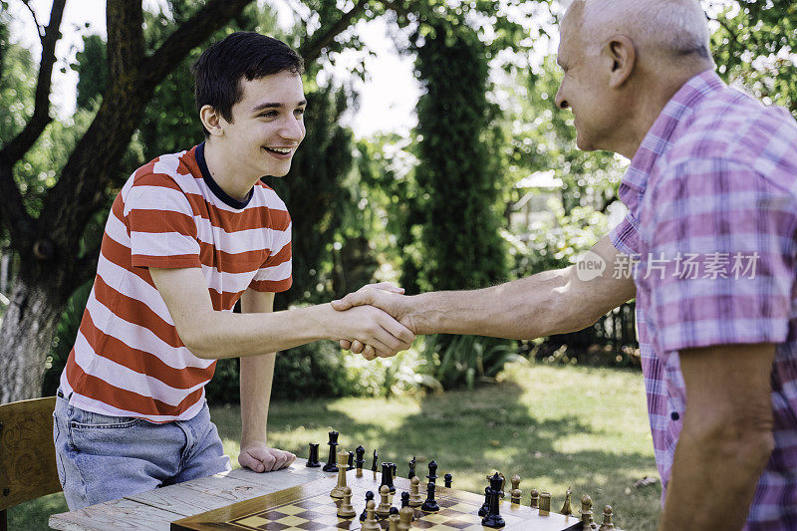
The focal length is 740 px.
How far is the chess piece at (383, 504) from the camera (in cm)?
244.7
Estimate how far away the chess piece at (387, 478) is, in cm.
278.9
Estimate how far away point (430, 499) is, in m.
2.521
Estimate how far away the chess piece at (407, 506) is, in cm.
243.9
